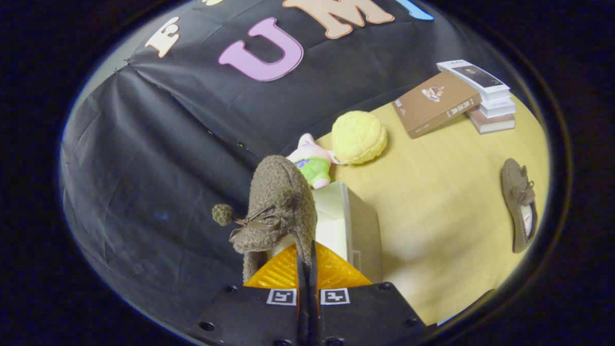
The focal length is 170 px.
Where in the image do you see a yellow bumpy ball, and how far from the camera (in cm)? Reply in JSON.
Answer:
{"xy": [359, 136], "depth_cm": 39.1}

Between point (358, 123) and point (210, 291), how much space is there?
907mm

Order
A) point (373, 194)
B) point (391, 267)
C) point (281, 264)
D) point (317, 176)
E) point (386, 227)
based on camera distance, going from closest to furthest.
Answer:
point (281, 264) → point (391, 267) → point (386, 227) → point (373, 194) → point (317, 176)

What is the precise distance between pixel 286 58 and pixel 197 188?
708 mm

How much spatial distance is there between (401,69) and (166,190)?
110.9cm

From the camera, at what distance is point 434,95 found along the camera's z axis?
1.026 feet

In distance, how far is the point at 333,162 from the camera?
19.70 inches

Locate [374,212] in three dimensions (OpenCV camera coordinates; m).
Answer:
(0.149, 0.100, 0.339)

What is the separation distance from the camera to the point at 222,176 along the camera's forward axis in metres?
0.701

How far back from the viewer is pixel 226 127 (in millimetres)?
690

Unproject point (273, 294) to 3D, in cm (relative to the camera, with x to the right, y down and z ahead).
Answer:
(-1.7, 6.8, 6.0)

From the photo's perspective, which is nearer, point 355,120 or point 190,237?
point 355,120

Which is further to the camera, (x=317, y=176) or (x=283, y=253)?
(x=317, y=176)

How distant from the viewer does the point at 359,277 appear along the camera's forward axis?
3.10 inches

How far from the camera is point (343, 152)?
1.395 ft

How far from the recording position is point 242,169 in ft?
2.515

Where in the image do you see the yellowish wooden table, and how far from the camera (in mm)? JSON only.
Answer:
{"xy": [437, 218], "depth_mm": 257}

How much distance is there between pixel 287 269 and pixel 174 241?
0.679m

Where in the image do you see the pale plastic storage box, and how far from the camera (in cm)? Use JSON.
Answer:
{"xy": [354, 224], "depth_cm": 21.6}

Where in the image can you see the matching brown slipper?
[520, 204]

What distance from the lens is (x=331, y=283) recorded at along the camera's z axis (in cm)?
7.6
